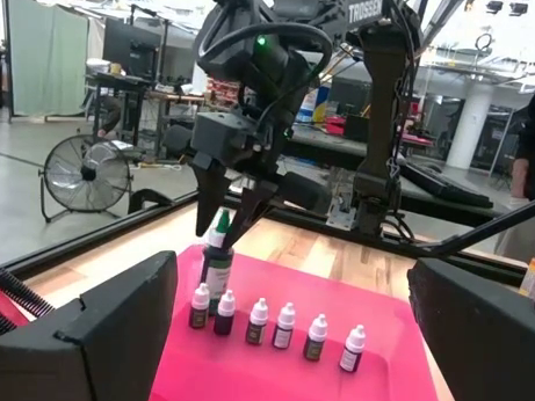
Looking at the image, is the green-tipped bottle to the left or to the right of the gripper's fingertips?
left
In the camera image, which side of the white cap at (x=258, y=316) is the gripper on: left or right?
right
